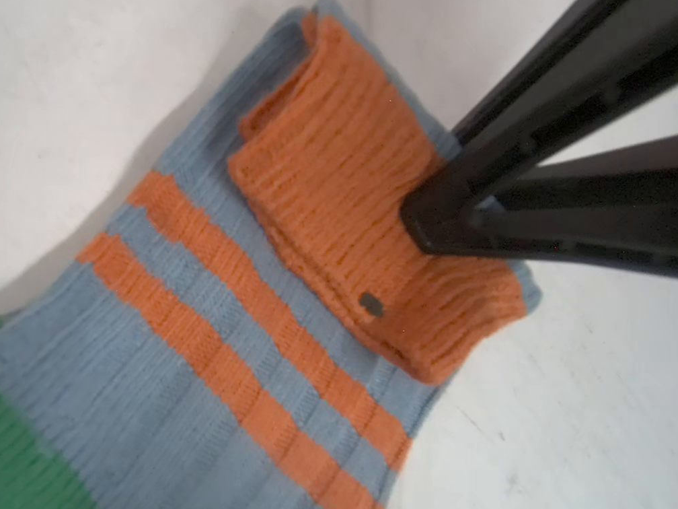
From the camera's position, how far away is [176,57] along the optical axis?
4.57 inches

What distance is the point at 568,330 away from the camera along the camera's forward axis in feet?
0.625

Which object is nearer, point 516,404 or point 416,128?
point 416,128

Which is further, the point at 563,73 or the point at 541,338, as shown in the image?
the point at 541,338

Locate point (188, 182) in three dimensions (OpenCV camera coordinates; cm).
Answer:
(-3.5, -1.6, 10.1)

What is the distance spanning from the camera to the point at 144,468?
8.0cm

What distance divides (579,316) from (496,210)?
0.314 feet

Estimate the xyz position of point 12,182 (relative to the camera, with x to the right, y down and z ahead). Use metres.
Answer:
(-0.070, -0.015, 0.084)

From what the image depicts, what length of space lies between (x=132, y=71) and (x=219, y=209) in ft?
0.133

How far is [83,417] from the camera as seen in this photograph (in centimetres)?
7.4

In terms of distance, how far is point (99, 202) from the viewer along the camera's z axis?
95 millimetres

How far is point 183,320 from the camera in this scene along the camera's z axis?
0.093m

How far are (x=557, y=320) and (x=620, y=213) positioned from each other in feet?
0.265

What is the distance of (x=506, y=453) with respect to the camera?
157 millimetres

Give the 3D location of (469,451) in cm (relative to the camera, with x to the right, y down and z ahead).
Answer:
(3.7, 5.6, 14.8)

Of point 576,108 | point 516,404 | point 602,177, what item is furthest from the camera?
point 516,404

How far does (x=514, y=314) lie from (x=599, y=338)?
0.305ft

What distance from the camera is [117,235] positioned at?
88 millimetres

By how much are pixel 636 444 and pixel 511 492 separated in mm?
70

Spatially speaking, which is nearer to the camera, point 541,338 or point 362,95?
point 362,95

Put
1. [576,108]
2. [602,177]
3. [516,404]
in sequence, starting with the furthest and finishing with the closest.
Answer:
[516,404]
[602,177]
[576,108]

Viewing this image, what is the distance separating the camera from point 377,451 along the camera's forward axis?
0.117 m

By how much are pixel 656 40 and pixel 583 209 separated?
3.8cm
